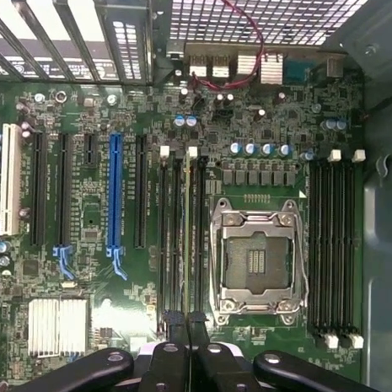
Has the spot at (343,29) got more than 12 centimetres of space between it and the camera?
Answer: yes
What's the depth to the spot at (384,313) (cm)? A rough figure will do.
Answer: 27 centimetres
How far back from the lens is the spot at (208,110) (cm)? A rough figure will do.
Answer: 28 centimetres
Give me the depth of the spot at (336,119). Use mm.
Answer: 291 millimetres
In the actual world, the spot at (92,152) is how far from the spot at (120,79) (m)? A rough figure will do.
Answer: 0.06 metres
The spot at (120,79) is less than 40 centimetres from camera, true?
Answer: yes
